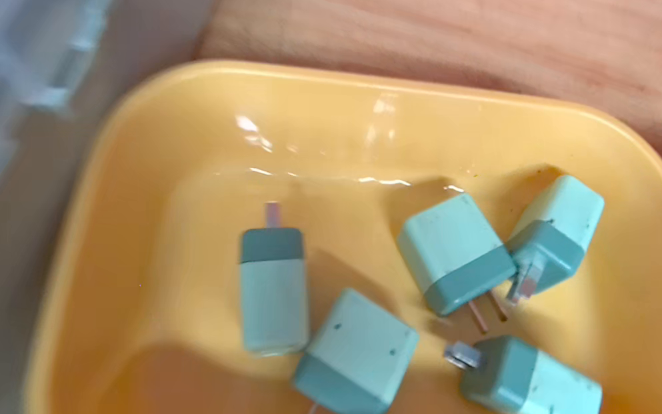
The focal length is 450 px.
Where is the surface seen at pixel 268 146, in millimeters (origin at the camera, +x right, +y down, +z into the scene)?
(-31, -29, 232)

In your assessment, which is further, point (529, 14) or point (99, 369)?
point (529, 14)

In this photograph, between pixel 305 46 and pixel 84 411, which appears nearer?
pixel 84 411

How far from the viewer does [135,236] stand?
198mm

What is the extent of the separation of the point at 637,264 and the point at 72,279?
23.7 cm

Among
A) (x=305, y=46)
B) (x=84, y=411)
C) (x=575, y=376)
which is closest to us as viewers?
(x=84, y=411)

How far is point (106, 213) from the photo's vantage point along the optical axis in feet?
0.57

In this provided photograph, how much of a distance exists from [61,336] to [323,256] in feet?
0.39

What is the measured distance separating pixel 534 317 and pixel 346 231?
0.11 metres

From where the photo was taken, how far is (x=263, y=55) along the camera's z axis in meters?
0.28

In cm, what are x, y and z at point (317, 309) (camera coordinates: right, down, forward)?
(-0.6, 4.7, 21.9)

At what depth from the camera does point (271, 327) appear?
6.96 inches

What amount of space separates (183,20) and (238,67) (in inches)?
2.38

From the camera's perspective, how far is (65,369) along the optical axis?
14.8cm

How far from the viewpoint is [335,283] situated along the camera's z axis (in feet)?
0.74

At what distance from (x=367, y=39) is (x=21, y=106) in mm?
212

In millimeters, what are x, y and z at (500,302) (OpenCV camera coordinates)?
(90, 47, 230)

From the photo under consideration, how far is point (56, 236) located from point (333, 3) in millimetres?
215

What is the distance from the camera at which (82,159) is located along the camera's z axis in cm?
16.8

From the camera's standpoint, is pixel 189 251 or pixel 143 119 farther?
pixel 189 251

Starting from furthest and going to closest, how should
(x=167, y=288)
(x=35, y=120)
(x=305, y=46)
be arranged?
1. (x=305, y=46)
2. (x=167, y=288)
3. (x=35, y=120)

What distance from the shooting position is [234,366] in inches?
8.13

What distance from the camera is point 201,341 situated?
20.9 centimetres
